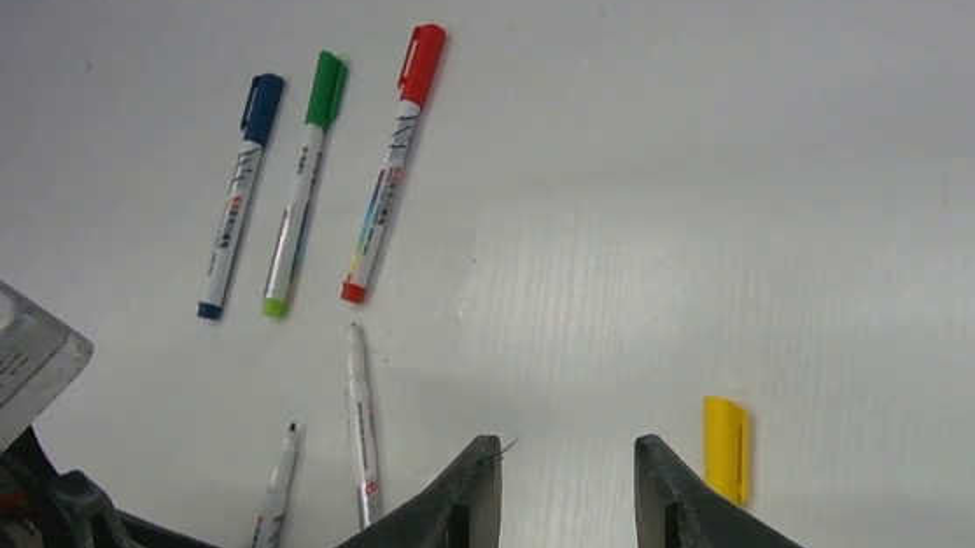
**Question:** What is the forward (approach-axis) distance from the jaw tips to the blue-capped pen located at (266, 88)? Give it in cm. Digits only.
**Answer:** 27.7

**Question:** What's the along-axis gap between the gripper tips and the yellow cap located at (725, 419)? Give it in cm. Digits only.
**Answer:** 5.1

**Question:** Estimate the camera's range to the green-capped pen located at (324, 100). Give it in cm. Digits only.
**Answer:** 35.3

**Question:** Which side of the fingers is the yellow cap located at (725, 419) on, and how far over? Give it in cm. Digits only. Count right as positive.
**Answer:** +5.2

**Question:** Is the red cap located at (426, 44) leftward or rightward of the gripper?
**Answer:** left

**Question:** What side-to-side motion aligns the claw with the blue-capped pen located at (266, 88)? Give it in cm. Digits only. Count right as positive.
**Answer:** -16.6

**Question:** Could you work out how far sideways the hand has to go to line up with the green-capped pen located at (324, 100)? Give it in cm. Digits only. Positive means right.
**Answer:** -12.6

